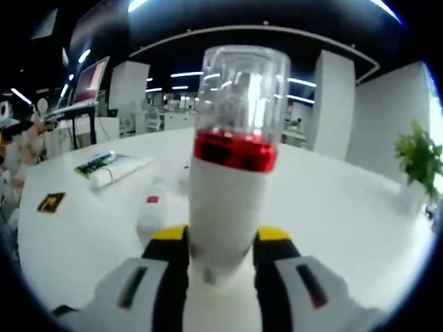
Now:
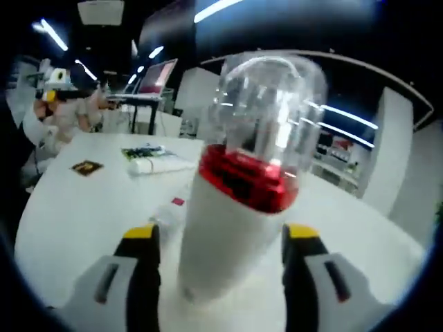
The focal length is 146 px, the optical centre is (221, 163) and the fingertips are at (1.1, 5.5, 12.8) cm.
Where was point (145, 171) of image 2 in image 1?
[105, 182]
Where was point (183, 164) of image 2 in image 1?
[135, 164]
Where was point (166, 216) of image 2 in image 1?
[148, 219]
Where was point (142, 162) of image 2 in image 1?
[101, 174]
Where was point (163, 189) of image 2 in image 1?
[129, 194]
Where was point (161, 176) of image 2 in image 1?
[121, 182]
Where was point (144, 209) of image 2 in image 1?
[120, 221]
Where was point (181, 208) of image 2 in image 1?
[159, 205]
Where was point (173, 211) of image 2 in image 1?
[152, 212]
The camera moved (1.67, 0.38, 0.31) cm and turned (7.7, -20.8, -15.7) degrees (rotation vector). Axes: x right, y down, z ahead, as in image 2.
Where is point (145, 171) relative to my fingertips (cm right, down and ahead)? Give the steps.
Match in image 1: (105, 182)
Lens distortion: too large to triangulate
Depth by eye ≈ 26.0 cm
Right of the camera ≈ -15.1 cm
Down from the camera ≈ 1.5 cm
From the fingertips = (right, down, depth) − fingertips = (-15.1, 1.5, 26.0) − (1.1, 5.5, 12.8) = (-16.2, -4.0, 13.2) cm
Between the fingers? no
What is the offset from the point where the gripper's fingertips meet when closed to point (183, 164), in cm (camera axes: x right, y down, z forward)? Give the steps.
Match in image 1: (135, 164)
Lens distortion: too large to triangulate
Depth by eye ≈ 35.4 cm
Right of the camera ≈ -9.5 cm
Down from the camera ≈ 0.3 cm
From the fingertips = (right, down, depth) − fingertips = (-9.5, 0.3, 35.4) − (1.1, 5.5, 12.8) = (-10.6, -5.2, 22.6) cm
Between the fingers? no
